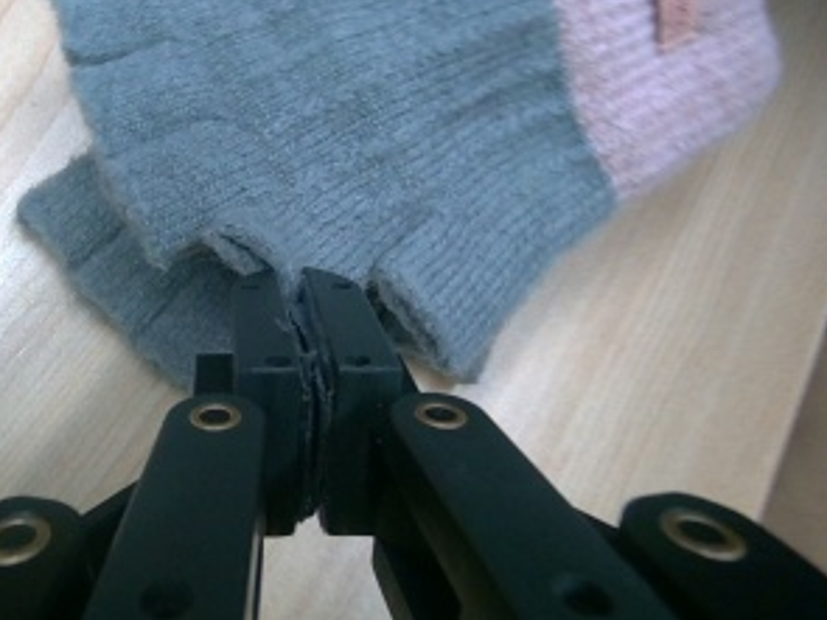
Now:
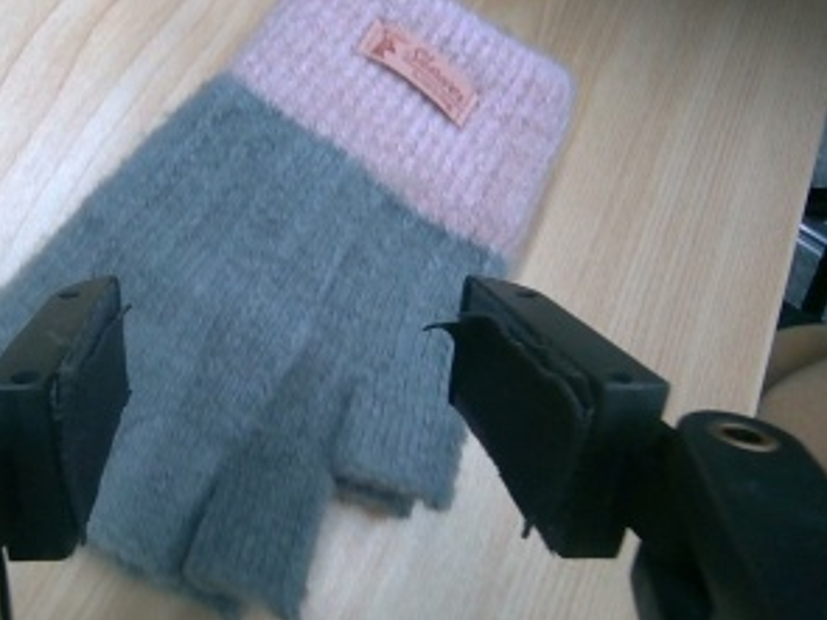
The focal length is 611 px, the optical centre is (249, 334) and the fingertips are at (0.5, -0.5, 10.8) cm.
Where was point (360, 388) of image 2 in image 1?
[433, 221]
